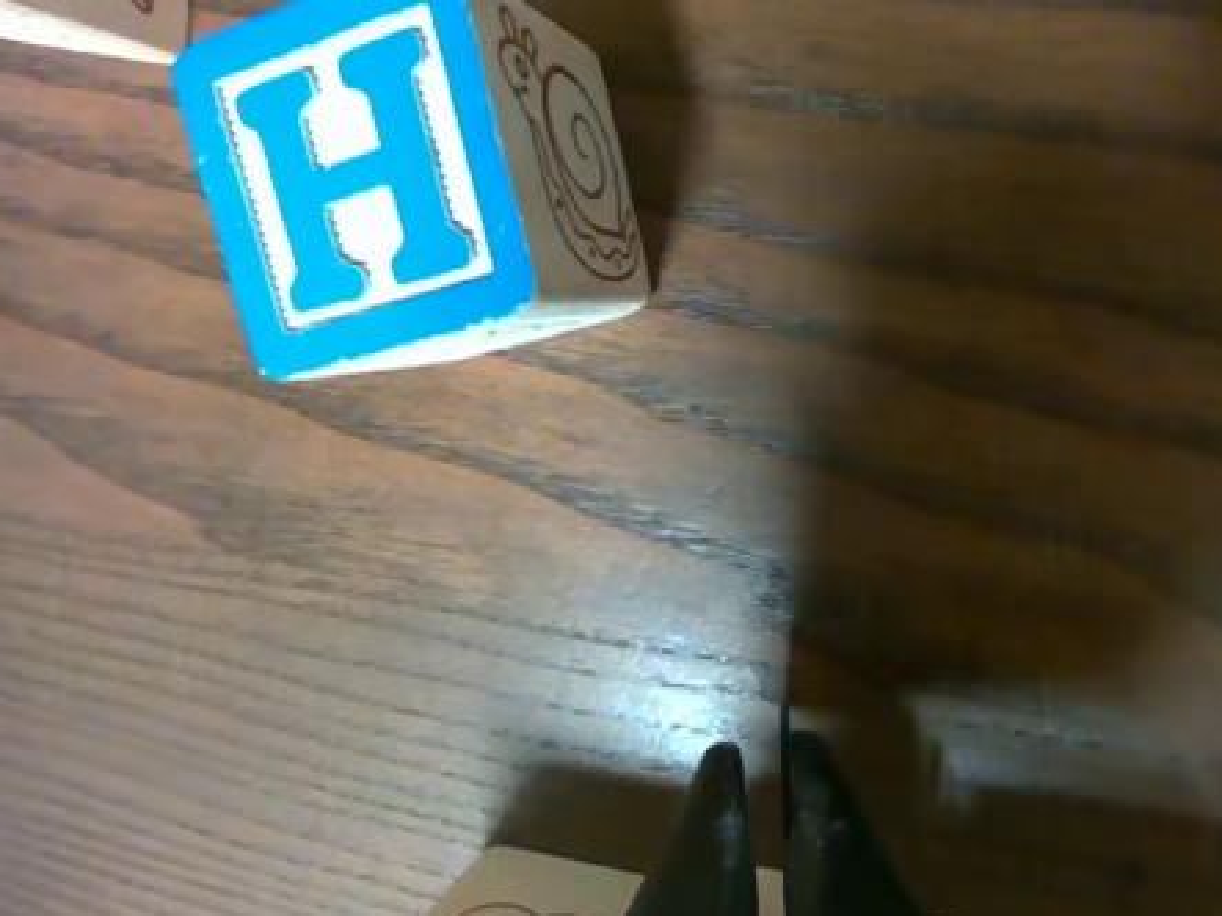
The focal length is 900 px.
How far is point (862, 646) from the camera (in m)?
0.105
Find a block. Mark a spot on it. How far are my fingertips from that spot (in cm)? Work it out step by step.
Where the fingertips would meet: pixel (739, 821), depth ≈ 9.5 cm
Block: pixel (404, 139), depth ≈ 7.5 cm
Forward = object depth − fingertip depth = 7.5 − 9.5 = -2.0 cm
Right of the fingertips ≈ -2.8 cm
Down from the fingertips ≈ -6.5 cm
Total distance = √(forward² + right² + down²) = √((-2.0)² + (-2.8)² + (-6.5)²) = 7.4 cm
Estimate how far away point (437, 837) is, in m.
0.126
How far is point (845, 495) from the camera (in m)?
0.102
